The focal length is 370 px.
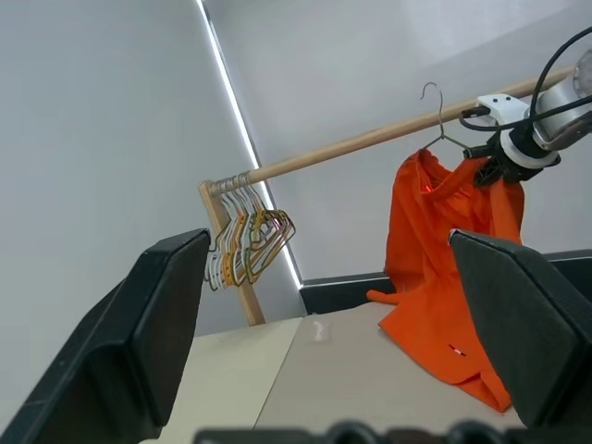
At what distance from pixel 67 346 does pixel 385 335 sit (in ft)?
1.87

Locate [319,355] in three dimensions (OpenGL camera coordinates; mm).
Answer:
(44, -216, -587)

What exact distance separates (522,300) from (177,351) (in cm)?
7.3

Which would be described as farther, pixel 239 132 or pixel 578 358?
pixel 239 132

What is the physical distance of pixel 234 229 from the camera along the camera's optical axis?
2.432 ft

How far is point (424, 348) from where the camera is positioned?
0.50 m

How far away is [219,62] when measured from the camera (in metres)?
1.52

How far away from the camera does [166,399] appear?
74mm

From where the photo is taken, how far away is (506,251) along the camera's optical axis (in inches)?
3.16

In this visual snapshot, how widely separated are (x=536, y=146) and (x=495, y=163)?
2.34 inches

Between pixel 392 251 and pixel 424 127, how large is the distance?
0.25m

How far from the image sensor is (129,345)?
0.204 ft

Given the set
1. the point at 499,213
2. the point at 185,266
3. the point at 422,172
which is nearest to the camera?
the point at 185,266

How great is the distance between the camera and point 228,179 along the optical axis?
75.4 cm

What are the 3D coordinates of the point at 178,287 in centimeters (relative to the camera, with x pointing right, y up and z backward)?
(-2.4, -1.4, -7.8)

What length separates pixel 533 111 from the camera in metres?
0.40

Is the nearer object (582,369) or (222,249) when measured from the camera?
(582,369)

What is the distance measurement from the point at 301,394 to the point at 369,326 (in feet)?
0.58

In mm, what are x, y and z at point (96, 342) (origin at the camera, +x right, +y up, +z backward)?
(-34, -21, -62)

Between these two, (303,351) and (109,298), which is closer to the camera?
(109,298)

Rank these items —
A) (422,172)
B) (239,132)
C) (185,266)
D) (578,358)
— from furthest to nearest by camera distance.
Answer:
(239,132) > (422,172) > (185,266) > (578,358)

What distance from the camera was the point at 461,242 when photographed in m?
0.10

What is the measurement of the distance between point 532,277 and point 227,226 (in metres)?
0.71
